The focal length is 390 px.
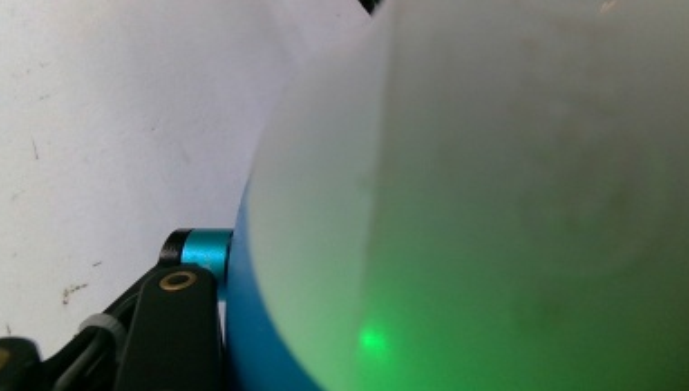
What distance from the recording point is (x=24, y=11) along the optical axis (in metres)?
0.291

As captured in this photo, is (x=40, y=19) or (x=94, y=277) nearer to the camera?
(x=94, y=277)

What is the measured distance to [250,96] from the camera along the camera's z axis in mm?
261

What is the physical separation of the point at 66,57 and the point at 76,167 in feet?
0.291

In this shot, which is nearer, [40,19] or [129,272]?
[129,272]

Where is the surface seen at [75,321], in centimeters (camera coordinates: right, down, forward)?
(-14.3, 6.7, 21.0)

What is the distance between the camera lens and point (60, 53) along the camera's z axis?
0.277 metres

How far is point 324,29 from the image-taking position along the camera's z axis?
0.282 m

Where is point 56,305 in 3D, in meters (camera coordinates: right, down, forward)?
(-0.155, 0.059, 0.213)

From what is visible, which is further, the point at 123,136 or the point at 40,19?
the point at 40,19

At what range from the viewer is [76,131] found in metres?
0.253

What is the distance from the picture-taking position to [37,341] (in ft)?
0.678

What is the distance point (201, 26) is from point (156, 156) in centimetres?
10.5

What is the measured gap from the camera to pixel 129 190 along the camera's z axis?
0.237 m

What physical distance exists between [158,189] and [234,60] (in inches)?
4.00

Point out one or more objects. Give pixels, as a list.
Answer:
- bottle (514,210)

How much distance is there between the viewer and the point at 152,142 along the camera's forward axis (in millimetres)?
249

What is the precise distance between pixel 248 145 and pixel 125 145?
0.077m
